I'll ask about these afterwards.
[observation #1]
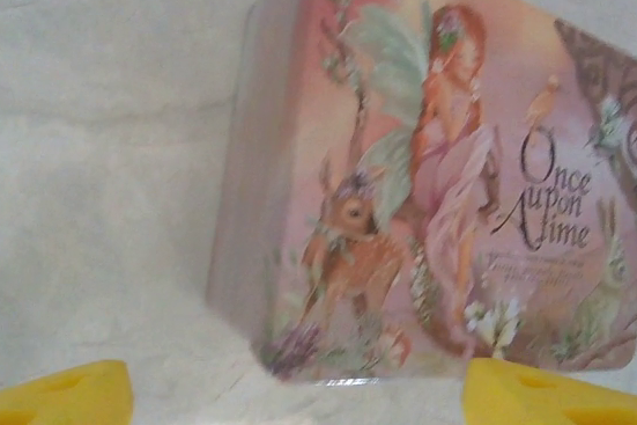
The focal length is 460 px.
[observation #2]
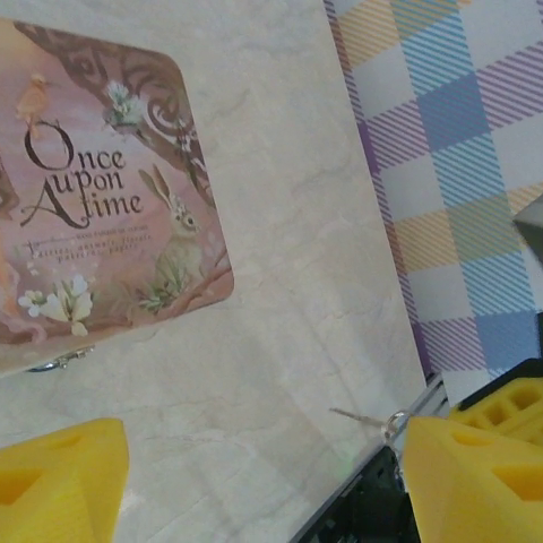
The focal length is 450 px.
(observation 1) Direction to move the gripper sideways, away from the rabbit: left.
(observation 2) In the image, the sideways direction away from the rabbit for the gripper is right.
